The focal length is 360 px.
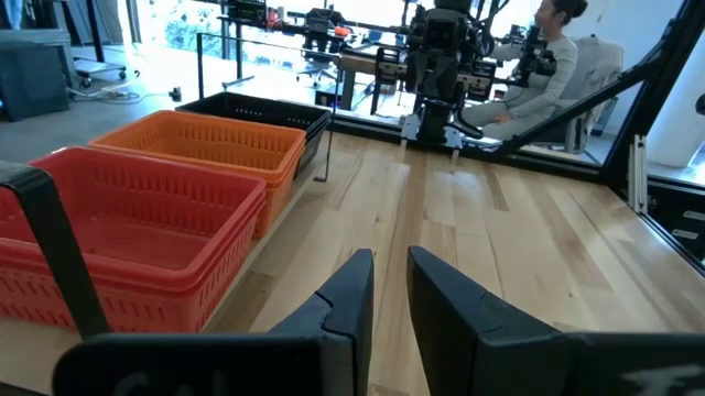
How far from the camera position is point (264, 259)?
38.4 cm

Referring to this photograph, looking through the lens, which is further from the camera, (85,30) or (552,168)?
(85,30)

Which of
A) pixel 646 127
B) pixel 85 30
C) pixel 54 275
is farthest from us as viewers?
pixel 85 30

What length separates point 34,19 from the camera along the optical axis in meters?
3.540

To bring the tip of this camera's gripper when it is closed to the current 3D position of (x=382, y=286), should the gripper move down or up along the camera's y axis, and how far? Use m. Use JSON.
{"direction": "down", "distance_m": 0.071}

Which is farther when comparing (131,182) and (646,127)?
(646,127)

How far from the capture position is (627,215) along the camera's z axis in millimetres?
625

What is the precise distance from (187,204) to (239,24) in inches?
157.31

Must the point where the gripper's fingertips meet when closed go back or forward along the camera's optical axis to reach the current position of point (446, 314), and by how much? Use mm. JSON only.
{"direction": "back", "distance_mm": 38}

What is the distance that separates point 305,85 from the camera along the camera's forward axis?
3.558 m

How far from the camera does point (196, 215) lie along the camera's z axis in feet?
0.931

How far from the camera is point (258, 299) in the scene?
33.2 cm

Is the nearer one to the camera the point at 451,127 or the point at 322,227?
the point at 322,227

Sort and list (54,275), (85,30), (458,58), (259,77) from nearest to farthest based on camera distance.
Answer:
(54,275) < (458,58) < (259,77) < (85,30)

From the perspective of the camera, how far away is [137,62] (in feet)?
14.978

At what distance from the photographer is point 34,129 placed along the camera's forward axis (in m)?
2.949

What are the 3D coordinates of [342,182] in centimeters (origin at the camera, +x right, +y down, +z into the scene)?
(-2.2, -3.1, 57.5)

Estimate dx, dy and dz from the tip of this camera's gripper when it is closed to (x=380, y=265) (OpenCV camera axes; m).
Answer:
(0.018, 0.053, 0.292)

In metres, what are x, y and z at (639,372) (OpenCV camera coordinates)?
(0.029, 0.017, 0.036)

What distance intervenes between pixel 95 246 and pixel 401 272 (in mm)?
285

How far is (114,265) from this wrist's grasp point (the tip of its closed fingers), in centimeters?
13.9

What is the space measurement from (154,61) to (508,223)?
524.9cm

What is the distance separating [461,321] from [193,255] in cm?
26.4

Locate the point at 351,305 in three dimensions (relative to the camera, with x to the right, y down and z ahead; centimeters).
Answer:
(-0.1, 2.0, 6.9)

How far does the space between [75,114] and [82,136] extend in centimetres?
63.5

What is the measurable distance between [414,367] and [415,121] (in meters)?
0.617

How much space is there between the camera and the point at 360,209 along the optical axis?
1.661 ft
